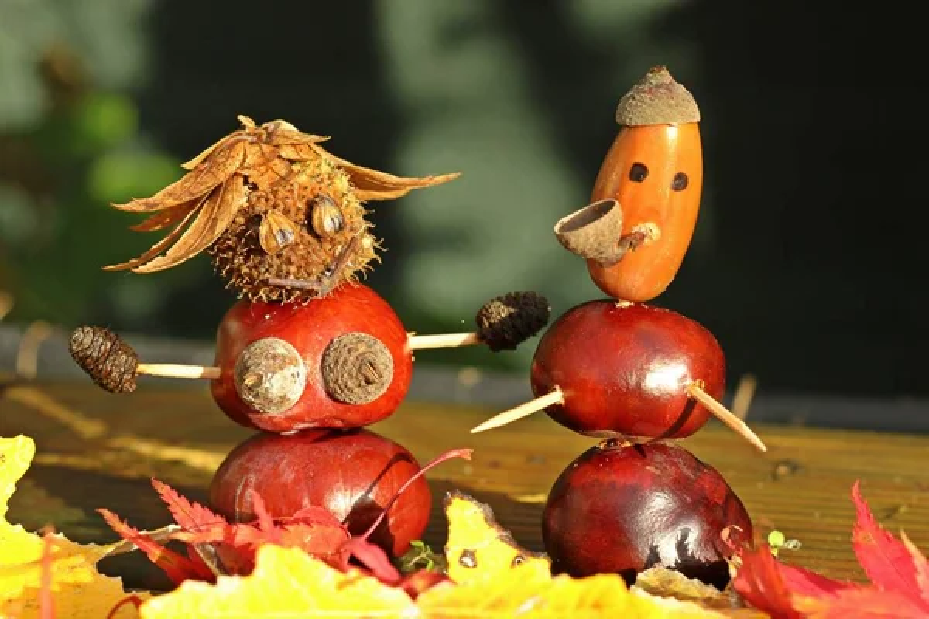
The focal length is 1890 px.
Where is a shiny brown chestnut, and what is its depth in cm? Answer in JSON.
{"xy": [629, 373], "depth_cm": 28.9}
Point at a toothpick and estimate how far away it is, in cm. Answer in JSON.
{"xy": [522, 410], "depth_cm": 29.1}
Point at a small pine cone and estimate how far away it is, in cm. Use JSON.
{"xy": [511, 319], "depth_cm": 31.5}
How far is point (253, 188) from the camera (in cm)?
30.6
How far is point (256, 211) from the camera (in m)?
0.30
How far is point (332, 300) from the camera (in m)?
0.31
